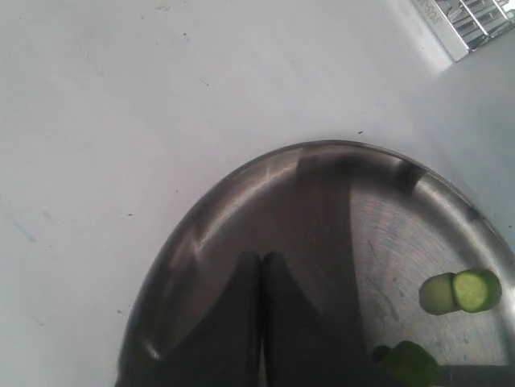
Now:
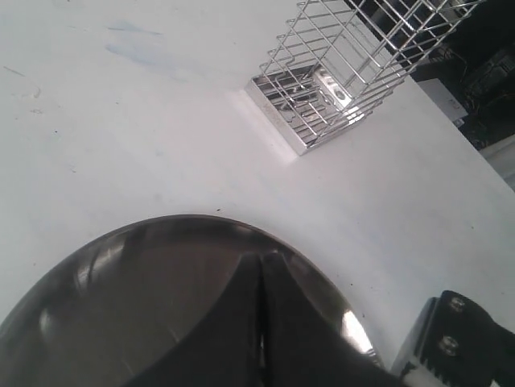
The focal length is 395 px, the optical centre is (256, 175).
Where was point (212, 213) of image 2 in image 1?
[352, 137]
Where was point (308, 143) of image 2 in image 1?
[470, 45]
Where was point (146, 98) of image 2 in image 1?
out of view
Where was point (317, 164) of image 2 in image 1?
[476, 74]
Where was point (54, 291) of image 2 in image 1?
[201, 225]
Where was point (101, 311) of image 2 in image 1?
[246, 247]
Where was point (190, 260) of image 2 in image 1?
[332, 194]
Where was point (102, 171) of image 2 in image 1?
[235, 85]
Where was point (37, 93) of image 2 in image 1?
out of view
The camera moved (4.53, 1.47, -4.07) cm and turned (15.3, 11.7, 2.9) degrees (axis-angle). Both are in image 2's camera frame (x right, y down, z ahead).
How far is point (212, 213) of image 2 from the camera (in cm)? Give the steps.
Match in image 1: (352, 137)
Lens distortion: small
Corrected for the turn = (352, 137) rotated by (-15.3, -11.7, -2.9) degrees = (270, 240)
Parallax in x = 270 − 212 = 58 px
Pixels from centre = 270 − 256 = 14 px
Depth = (focal length × move right − pixels from centre × move ahead) ÷ parallax = (395 × 4.53 − 14 × (-4.07)) ÷ 58 = (1789.35 − (-56.98)) ÷ 58 = 1846.33 ÷ 58 = 31.8 cm
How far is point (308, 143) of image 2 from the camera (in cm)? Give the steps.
Match in image 1: (470, 45)
Lens distortion: small
Corrected for the turn = (470, 45) rotated by (-15.3, -11.7, -2.9) degrees = (364, 153)
Parallax in x = 364 − 308 = 56 px
Pixels from centre = 364 − 256 = 108 px
Depth = (focal length × move right − pixels from centre × move ahead) ÷ parallax = (395 × 4.53 − 108 × (-4.07)) ÷ 56 = (1789.35 − (-439.56)) ÷ 56 = 2228.91 ÷ 56 = 39.8 cm
